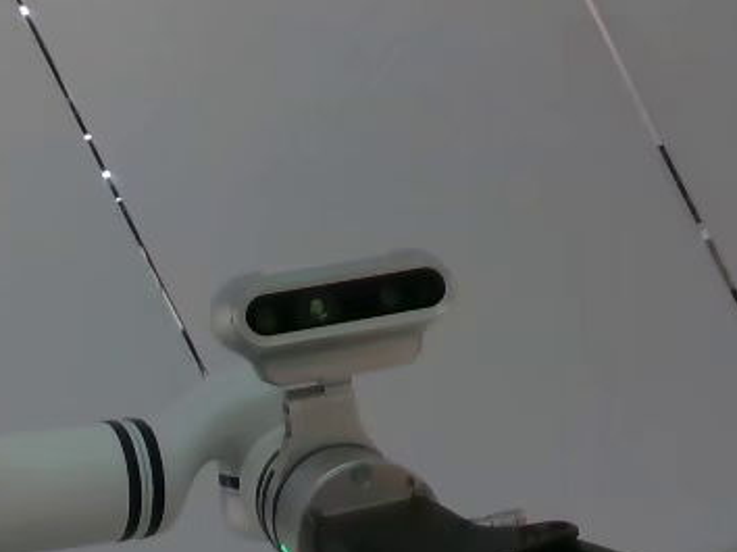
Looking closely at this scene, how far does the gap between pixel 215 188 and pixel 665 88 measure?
0.359m

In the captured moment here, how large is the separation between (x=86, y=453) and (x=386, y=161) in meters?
0.500

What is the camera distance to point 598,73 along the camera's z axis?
3.413ft

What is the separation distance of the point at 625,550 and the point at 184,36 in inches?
21.49

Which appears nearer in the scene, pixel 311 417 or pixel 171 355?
pixel 311 417

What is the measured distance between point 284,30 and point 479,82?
163 mm

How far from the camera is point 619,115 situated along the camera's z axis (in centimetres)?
104.2

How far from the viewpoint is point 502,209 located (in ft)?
3.389

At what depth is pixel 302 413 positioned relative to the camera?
21.21 inches

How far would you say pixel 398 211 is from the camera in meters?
1.023

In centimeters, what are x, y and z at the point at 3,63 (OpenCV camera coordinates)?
(-28.4, -16.5, 97.5)

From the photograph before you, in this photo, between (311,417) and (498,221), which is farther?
(498,221)

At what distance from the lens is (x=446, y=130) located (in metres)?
1.029

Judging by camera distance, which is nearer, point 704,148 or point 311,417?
point 311,417

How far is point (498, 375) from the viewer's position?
3.376ft

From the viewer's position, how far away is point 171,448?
0.597 metres

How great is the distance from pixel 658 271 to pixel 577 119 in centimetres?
14.0

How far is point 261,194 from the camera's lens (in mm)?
1008

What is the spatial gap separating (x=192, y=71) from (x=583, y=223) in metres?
0.338

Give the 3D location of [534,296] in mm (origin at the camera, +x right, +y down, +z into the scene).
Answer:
(134, 17, 1034)

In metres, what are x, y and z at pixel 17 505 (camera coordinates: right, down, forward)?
(-0.157, 0.103, 0.554)
